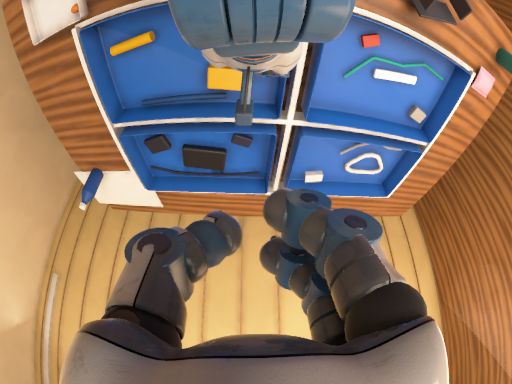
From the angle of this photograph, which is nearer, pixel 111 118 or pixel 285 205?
pixel 285 205

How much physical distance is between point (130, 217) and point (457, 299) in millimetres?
2416

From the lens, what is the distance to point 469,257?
2.638 feet

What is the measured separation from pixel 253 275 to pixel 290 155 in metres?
0.795

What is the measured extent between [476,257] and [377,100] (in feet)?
4.284

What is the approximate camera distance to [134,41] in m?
0.311

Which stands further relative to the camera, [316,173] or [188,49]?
[316,173]

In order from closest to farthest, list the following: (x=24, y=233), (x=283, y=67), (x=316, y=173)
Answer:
1. (x=283, y=67)
2. (x=316, y=173)
3. (x=24, y=233)

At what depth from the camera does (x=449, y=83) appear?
1.170 feet

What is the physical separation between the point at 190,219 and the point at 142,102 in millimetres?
970

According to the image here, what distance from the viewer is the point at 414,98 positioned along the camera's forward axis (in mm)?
437

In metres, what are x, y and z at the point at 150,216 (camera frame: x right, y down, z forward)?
(-0.732, 0.170, 1.310)

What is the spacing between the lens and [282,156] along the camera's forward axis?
1.974 ft

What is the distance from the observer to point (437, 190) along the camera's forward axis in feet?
3.884

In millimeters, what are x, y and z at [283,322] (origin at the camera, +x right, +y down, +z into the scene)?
(152, 721, 987)

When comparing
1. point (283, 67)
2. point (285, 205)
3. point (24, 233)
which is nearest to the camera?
point (285, 205)

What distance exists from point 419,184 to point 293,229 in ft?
3.629

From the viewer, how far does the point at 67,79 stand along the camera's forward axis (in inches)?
15.05

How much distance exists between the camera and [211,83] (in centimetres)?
42.0

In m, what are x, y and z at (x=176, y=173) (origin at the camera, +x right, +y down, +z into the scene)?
(-0.292, -0.068, 0.725)

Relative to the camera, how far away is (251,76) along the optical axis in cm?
18.8

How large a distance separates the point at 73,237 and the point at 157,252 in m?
1.768

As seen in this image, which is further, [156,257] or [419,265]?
[419,265]
